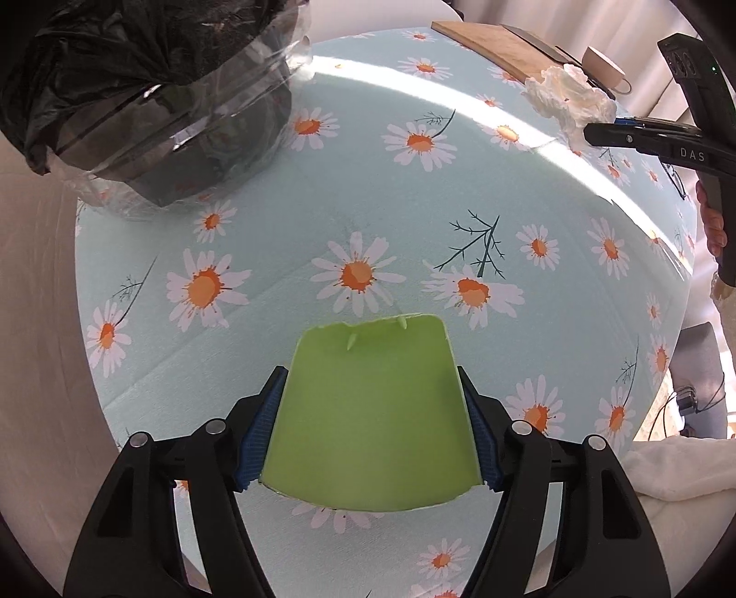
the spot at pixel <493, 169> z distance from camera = 0.207 meters
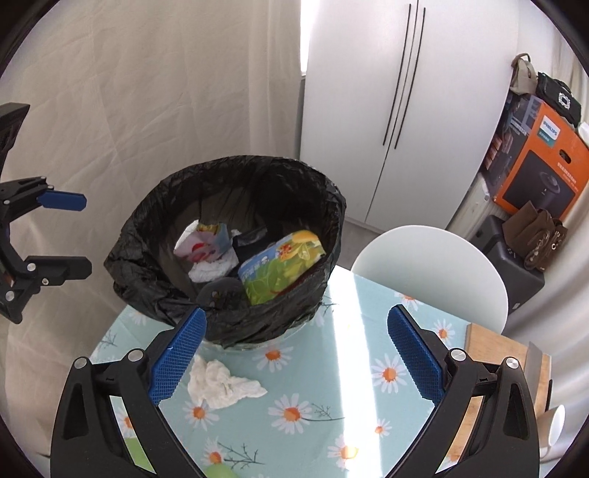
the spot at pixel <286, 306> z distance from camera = 0.170 meters
